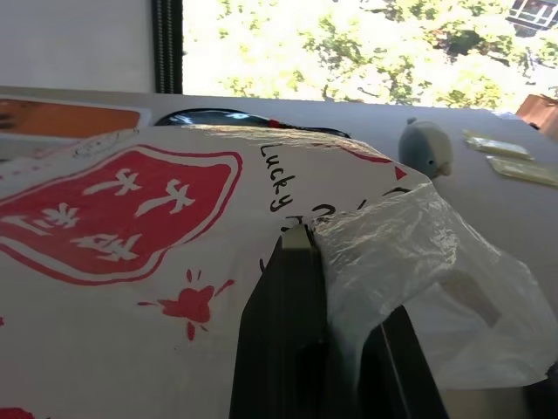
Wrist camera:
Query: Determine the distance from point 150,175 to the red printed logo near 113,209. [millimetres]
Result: Around 19 millimetres, point to point.
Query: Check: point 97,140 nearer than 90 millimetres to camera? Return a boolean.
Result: False
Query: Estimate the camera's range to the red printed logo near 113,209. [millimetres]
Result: I'd estimate 138 millimetres.
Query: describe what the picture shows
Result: Dark gripper fingers are at a crinkled clear plastic bag in front of a white surface with red designs and the word "Lucky", with a light table and a bright window behind.
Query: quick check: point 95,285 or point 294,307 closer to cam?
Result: That would be point 294,307.
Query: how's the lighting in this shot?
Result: Bright window, dim foreground
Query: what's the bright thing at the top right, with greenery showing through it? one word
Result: Window
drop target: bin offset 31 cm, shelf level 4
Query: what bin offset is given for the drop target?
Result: The bin offset is 31 cm.
